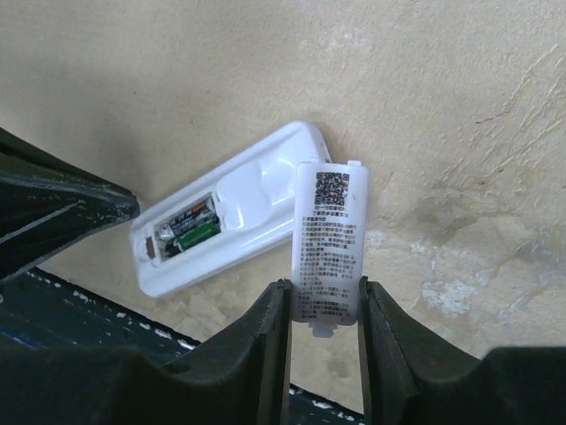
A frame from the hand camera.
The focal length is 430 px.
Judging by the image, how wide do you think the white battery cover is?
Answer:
about 0.9 in
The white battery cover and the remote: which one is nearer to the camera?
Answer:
the white battery cover
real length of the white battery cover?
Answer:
about 2.4 in
